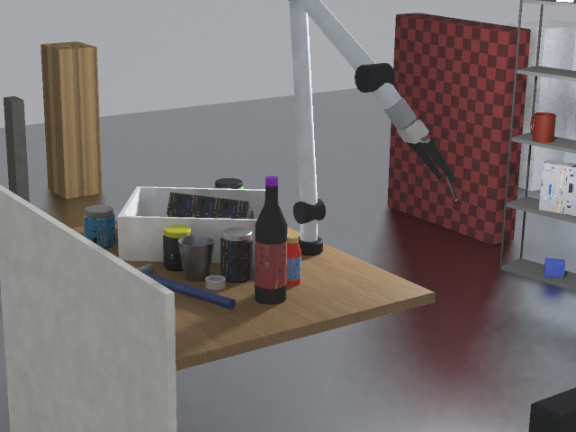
From where the picture was taken, point (409, 307) is about 2.58m away.
From the camera's viewpoint, the closer of point (272, 303) and point (212, 176) is point (272, 303).
Measured from the camera, the jar near (100, 225) is 2.87m away.
Looking through the camera, point (256, 298) is about 2.54m away.
From the lens, point (229, 191) is about 3.04m away.
The range from the camera to point (489, 283) is 4.45m.
The depth at point (120, 205) is 5.45m.
Point (212, 176) and the jar near (100, 225) are 3.17m apart.
